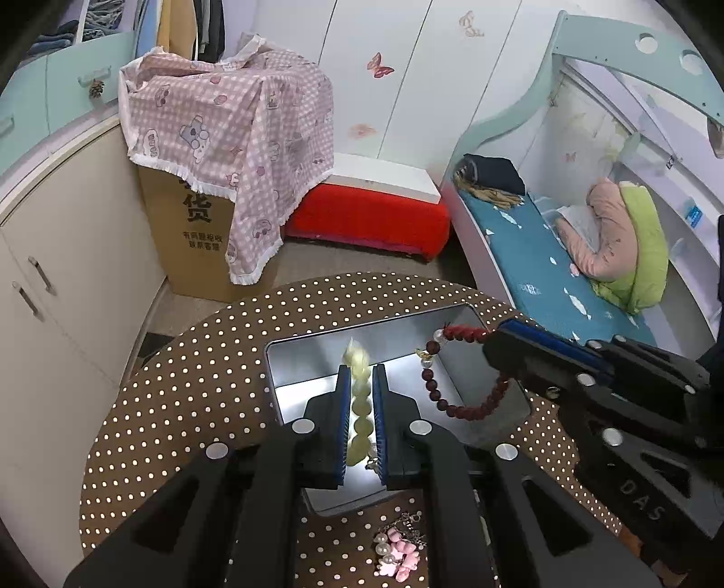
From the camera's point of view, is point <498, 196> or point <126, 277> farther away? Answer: Point <498, 196>
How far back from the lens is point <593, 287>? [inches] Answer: 39.7 inches
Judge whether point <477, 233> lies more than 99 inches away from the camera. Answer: No
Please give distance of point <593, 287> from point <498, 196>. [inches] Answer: 25.5 inches
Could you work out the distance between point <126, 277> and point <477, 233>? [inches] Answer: 52.1 inches
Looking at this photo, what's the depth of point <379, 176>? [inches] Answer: 46.2 inches
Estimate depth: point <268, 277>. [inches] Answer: 44.8 inches
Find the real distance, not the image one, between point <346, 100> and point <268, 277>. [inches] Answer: 36.2 inches
